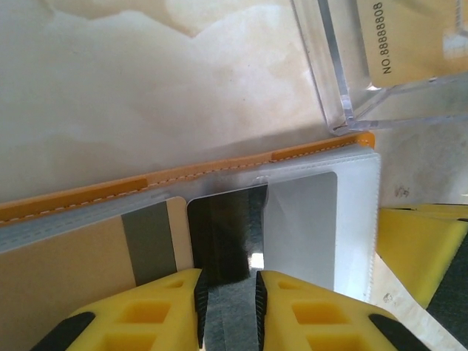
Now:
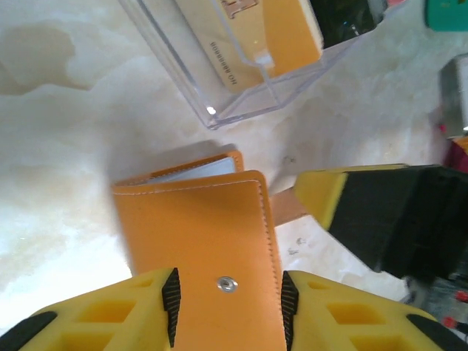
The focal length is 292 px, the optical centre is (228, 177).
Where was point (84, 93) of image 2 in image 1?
[188, 42]
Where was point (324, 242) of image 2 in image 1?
[411, 301]
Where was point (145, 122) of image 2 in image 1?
[258, 105]
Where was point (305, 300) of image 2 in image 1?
on the gripper
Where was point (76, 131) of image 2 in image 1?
[164, 99]
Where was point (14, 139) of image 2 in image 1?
[71, 93]
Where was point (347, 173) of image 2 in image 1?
moved
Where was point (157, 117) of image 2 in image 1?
[274, 102]
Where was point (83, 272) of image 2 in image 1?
hidden
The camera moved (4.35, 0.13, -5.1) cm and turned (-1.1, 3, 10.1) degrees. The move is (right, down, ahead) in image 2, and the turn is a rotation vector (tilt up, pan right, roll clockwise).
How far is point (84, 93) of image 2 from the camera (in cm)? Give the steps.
In image 1: (188, 42)
Lens distortion: small
Without the rotation = (188, 42) rotated by (1.1, -3, -10.1) degrees = (148, 44)
Disparity in x = 148 − 84 = 64 px
Pixels from centre = 148 − 228 = -80 px
Depth = (focal length × move right − pixels from centre × move ahead) ÷ disparity = (292 × 4.35 − (-80) × (-5.1)) ÷ 64 = (1270.2 − 408) ÷ 64 = 862.2 ÷ 64 = 13.5 cm
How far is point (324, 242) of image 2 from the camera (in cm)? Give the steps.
In image 1: (411, 301)
Lens distortion: small
Without the rotation = (411, 301) rotated by (1.1, -3, -10.1) degrees = (407, 259)
Disparity in x = 407 − 324 = 83 px
Pixels from centre = 407 − 228 = 179 px
Depth = (focal length × move right − pixels from centre × move ahead) ÷ disparity = (292 × 4.35 − 179 × (-5.1)) ÷ 83 = (1270.2 − (-912.9)) ÷ 83 = 2183.1 ÷ 83 = 26.3 cm
